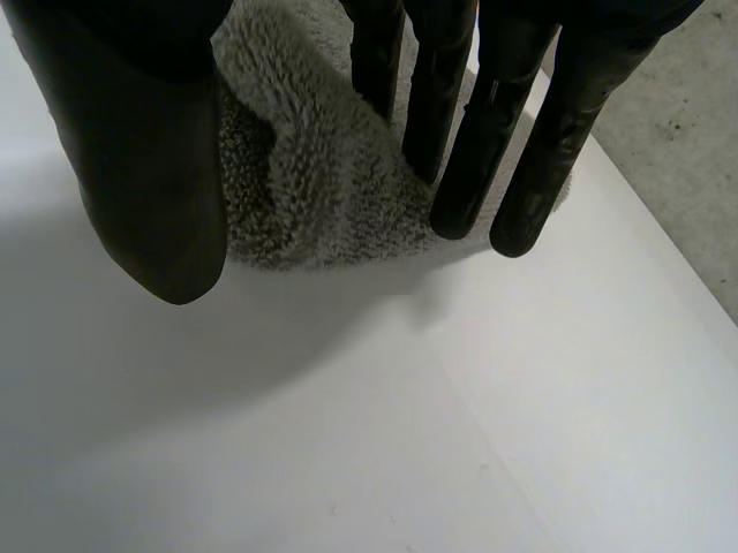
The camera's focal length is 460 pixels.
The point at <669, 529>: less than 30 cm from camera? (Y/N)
Y
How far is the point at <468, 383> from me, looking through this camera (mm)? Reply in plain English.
Measured from the camera, the point at <468, 383> is 173 mm away.
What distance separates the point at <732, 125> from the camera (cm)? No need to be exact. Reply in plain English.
The point at <732, 125> appears at a camera distance of 51 cm.
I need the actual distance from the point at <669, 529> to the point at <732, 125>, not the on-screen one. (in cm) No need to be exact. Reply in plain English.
The point at <669, 529> and the point at <732, 125> are 50 cm apart.
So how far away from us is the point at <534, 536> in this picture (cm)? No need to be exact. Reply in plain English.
The distance from the camera to the point at <534, 536> is 15 cm.
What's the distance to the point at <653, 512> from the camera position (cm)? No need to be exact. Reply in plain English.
The camera is separated from the point at <653, 512> by 21 cm.
